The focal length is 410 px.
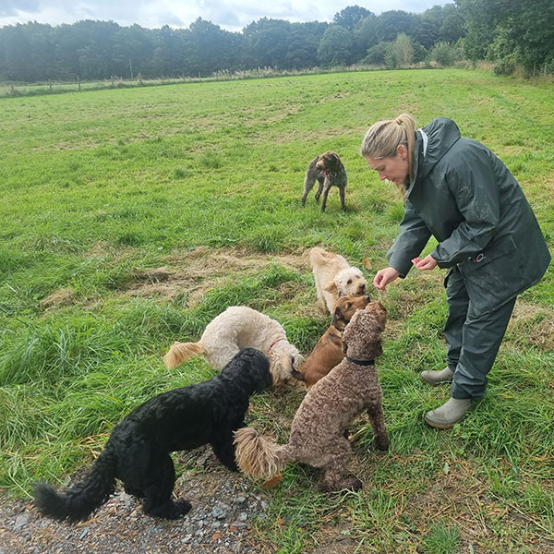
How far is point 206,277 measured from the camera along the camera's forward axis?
552cm

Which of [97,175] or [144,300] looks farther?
[97,175]

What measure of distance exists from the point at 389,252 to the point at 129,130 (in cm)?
1742

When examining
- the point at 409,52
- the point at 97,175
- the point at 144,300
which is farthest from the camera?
the point at 409,52

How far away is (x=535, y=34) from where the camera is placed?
25938 mm

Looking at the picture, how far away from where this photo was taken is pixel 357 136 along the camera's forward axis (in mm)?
14156

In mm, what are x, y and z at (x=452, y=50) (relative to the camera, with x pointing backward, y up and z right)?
(-54844, 30040, 23310)

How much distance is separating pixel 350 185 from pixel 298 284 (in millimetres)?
4900

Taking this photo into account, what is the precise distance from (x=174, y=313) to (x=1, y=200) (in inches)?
295

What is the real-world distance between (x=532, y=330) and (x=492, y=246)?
182cm

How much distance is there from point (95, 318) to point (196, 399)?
7.77 feet

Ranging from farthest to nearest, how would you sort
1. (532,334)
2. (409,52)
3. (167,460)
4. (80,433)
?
(409,52) > (532,334) > (80,433) > (167,460)

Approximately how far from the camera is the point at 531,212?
2.55 meters

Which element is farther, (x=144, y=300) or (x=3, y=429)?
(x=144, y=300)

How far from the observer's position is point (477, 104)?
18.5 meters

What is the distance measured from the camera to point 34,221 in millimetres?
7633

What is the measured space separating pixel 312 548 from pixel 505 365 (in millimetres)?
2129

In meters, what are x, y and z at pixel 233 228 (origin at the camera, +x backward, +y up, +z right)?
(-6.93, 0.81, -0.73)

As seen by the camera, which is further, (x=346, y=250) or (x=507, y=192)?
(x=346, y=250)

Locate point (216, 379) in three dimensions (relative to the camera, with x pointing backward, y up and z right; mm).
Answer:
(-2844, -707, -416)

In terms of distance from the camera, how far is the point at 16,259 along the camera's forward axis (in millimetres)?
5910

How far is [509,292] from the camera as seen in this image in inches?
101

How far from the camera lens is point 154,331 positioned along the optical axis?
14.1ft
